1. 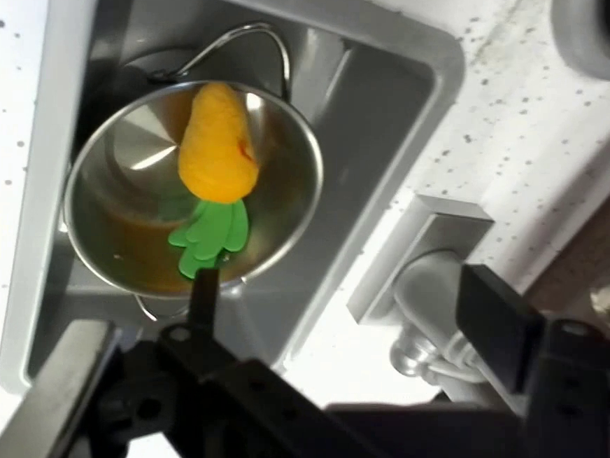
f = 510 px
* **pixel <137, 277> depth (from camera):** 256 mm.
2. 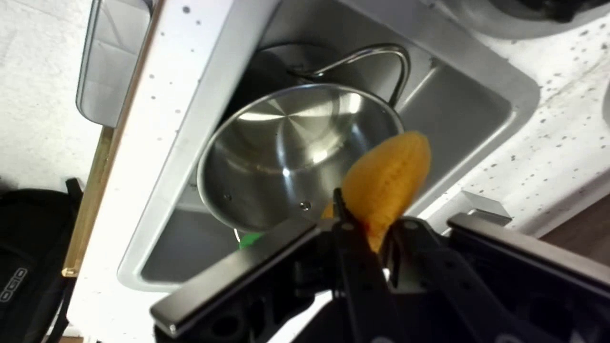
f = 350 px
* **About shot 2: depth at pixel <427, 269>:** 97 mm.
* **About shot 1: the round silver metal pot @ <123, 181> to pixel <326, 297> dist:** 137 mm.
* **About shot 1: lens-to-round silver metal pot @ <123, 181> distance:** 243 mm.
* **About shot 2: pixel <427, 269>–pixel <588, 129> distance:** 202 mm.
